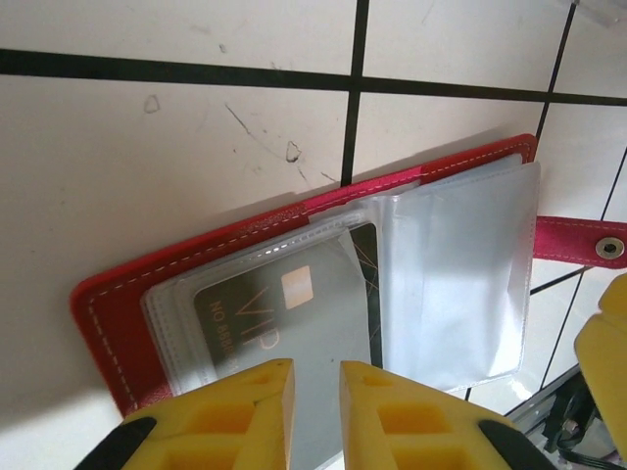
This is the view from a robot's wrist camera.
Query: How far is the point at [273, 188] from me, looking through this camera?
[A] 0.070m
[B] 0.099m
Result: B
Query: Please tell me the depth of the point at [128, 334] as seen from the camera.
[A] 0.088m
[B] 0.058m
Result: A
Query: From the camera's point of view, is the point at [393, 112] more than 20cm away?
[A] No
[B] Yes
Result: A
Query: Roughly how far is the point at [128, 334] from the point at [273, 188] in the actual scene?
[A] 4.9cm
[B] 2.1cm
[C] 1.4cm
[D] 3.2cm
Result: A
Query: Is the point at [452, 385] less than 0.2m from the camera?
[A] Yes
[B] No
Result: A
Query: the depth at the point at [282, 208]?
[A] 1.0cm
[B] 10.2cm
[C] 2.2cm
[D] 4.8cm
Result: B
